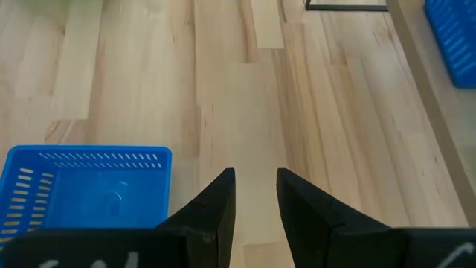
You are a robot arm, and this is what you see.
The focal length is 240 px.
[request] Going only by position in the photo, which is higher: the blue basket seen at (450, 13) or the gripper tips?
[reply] In the photo, the blue basket seen at (450, 13) appears higher than the gripper tips.
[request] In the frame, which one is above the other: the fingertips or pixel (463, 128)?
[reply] Pixel (463, 128) appears above the fingertips in the frame.
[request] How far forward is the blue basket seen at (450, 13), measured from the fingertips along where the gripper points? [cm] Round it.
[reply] 11 centimetres from the fingertips.
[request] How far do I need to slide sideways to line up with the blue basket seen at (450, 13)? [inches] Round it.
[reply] About 6 inches right.
